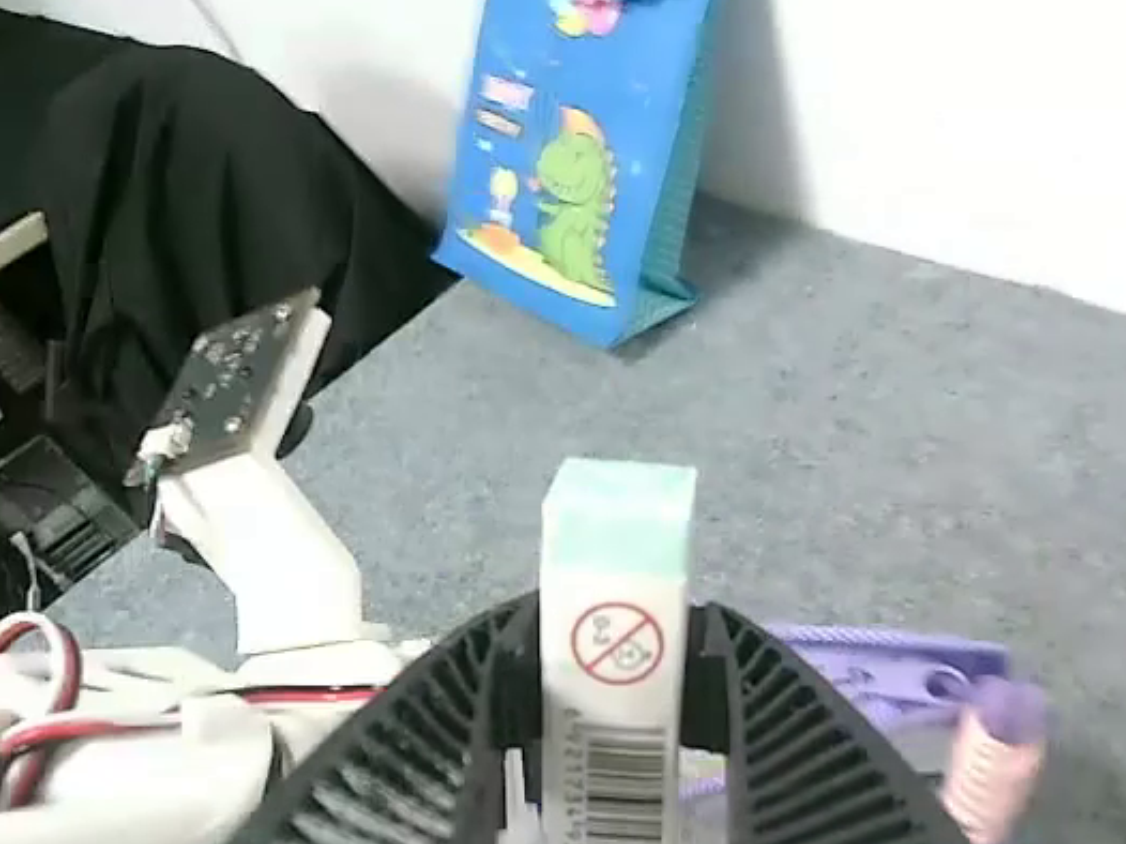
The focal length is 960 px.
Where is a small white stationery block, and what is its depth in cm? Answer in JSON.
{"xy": [613, 705], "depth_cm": 12.2}
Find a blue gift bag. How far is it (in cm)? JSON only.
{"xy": [587, 151], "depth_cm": 61.9}
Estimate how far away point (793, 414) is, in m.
0.558
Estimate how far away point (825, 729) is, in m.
0.104
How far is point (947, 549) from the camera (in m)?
0.462
